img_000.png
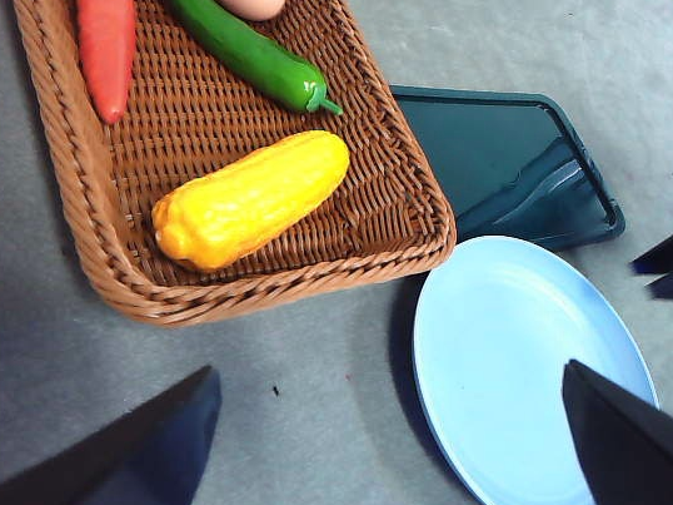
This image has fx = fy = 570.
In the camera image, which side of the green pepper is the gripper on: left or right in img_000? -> Right
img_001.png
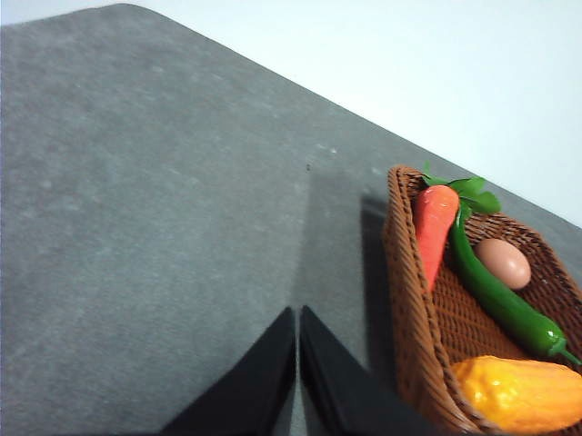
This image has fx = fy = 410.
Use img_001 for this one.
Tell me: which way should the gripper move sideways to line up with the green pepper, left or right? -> Right
